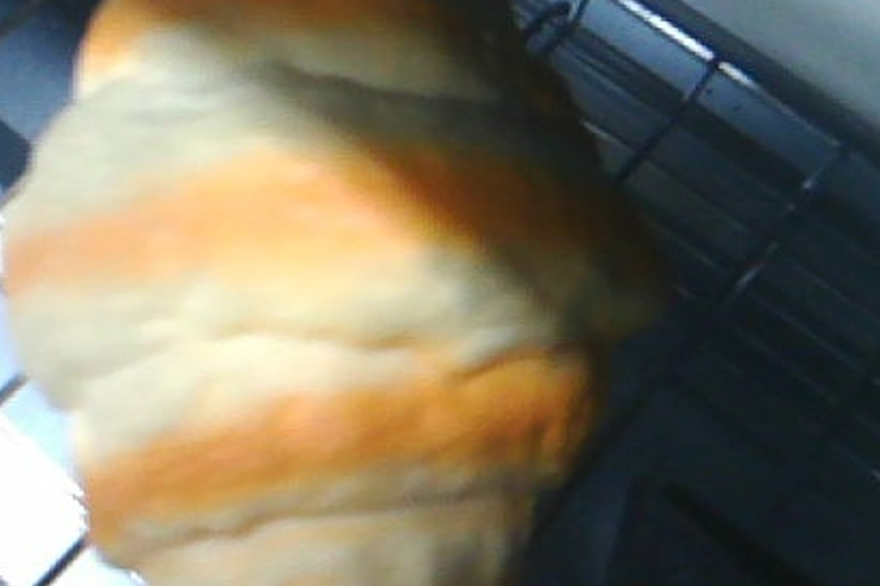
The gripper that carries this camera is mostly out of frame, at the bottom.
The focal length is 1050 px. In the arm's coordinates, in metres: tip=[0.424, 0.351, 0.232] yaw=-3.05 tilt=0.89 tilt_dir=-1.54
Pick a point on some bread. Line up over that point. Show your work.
Bread: pixel (301, 325)
Going straight down, the gripper lands at: (315, 567)
Error right in the image ≈ -0.002 m
Error up in the image ≈ 0.019 m
Image right, in the arm's axes = (cos(yaw), sin(yaw)) = (cos(-3.05), sin(-3.05)) = (-0.996, -0.091)
Image up, in the arm's axes = (-sin(yaw), cos(yaw)) = (0.091, -0.996)
Move = error right × image right + error up × image up = -0.002 × (-0.996, -0.091) + 0.019 × (0.091, -0.996) = (0.004, -0.019) m
Goal = tip + move = (0.424, 0.351) + (0.004, -0.019) = (0.428, 0.332) m
Length of the move = √(0.004² + (-0.019)²) = 0.019 m
Lined up already (within 0.02 m)? 0.019 < 0.02, so yes
